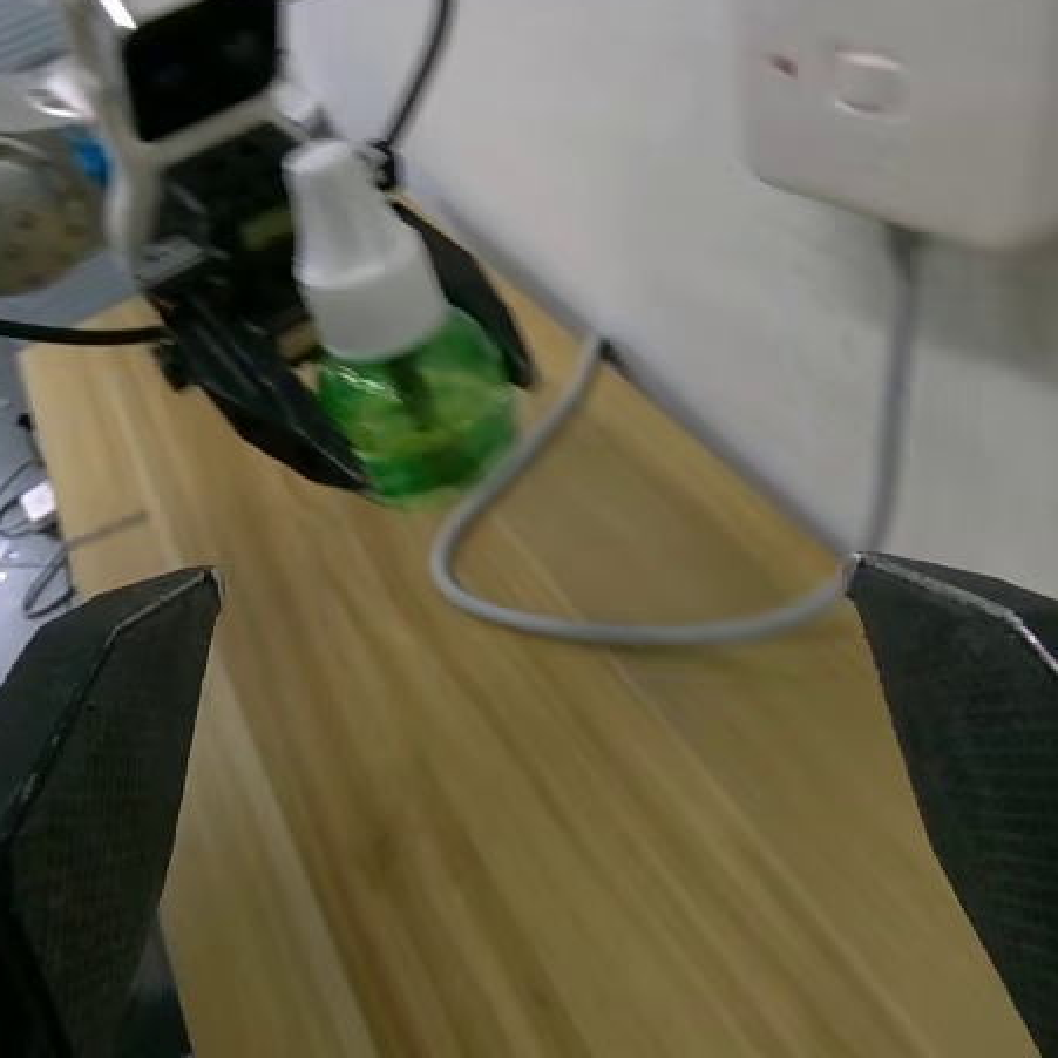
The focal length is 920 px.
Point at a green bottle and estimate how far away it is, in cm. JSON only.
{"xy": [416, 388], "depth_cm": 21.1}
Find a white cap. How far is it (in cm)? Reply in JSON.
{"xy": [362, 270], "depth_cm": 19.5}
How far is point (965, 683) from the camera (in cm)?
8.1
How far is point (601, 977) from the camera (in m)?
0.296
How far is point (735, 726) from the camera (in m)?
0.341
